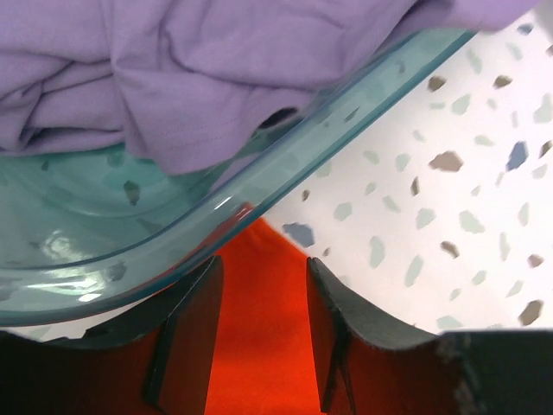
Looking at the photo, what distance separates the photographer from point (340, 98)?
10.7 centimetres

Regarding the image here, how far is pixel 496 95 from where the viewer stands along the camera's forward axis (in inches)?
8.50

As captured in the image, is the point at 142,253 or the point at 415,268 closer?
the point at 142,253

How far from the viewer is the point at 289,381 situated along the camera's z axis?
0.604 feet

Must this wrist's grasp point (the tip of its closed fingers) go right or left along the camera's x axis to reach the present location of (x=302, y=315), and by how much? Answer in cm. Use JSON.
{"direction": "right", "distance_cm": 2.0}

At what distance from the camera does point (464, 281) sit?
0.210 meters

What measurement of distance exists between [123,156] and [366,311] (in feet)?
0.464

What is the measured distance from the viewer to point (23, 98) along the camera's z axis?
129 mm

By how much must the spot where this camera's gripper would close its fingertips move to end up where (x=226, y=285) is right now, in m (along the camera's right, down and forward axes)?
(-0.021, 0.016, 0.031)

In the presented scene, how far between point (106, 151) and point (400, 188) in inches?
6.43

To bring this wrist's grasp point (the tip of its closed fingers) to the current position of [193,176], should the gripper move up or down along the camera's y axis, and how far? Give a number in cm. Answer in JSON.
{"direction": "up", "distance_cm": 4.2}

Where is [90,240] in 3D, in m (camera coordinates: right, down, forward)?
(-0.096, 0.015, 0.167)

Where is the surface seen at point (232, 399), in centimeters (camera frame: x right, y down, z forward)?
(-2.6, 10.2, 17.9)

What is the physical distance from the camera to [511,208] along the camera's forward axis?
0.713 ft

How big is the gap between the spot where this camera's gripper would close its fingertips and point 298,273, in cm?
4.3

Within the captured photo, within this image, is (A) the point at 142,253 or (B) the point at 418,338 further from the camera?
(A) the point at 142,253

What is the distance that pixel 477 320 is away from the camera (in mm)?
211

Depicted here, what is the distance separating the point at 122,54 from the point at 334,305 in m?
0.125

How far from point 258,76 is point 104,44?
2.49 inches

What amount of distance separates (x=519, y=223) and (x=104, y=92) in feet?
0.825

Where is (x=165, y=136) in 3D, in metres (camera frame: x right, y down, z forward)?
(-0.051, -0.032, 0.146)

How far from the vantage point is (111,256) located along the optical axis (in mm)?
95

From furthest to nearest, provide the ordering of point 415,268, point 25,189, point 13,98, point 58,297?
point 415,268
point 25,189
point 13,98
point 58,297

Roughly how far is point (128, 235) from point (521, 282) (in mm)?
242

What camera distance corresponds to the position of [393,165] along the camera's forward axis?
0.201 metres

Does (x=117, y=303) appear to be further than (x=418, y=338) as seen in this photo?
Yes

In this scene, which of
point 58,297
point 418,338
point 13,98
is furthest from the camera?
point 13,98
